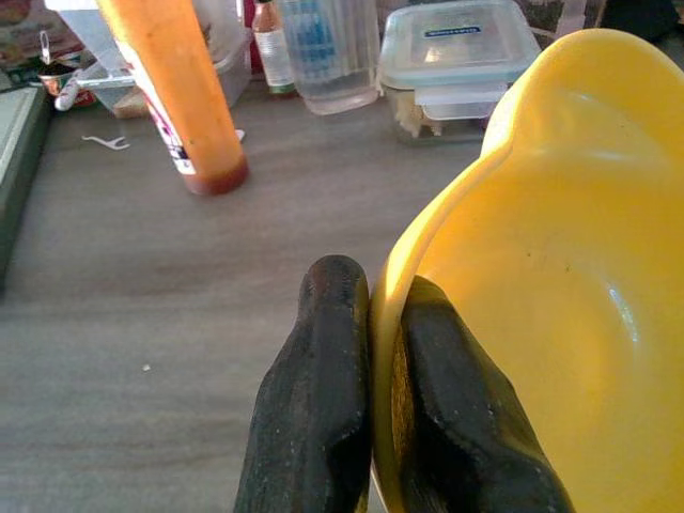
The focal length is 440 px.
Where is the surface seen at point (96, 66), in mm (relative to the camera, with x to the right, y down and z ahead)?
(-240, -187, 425)

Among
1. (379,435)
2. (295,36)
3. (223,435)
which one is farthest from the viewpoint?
(295,36)

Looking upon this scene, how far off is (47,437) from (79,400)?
20 millimetres

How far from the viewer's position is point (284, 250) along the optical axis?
27.6cm

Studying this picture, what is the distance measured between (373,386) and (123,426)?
0.185 m

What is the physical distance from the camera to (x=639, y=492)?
0.125 m

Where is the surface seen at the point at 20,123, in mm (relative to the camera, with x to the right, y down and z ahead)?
(-316, -132, 429)

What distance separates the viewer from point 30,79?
1.766 ft

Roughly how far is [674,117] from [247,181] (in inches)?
10.90

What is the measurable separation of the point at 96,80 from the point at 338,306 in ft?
1.478

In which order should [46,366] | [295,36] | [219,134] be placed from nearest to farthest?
1. [46,366]
2. [219,134]
3. [295,36]

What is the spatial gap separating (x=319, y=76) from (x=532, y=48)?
177 millimetres

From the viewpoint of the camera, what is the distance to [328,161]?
0.338 m

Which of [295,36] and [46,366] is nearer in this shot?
[46,366]

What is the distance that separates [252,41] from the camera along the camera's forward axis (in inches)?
16.54

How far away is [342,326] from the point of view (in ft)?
0.225

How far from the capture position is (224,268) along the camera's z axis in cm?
27.2

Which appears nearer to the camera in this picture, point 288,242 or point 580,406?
point 580,406

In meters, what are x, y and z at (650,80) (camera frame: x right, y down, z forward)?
(0.076, -0.043, 0.105)

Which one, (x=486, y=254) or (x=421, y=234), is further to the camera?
(x=486, y=254)

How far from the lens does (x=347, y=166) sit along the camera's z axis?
13.01 inches

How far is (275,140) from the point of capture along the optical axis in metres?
0.371

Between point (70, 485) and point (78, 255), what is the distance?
0.546 ft
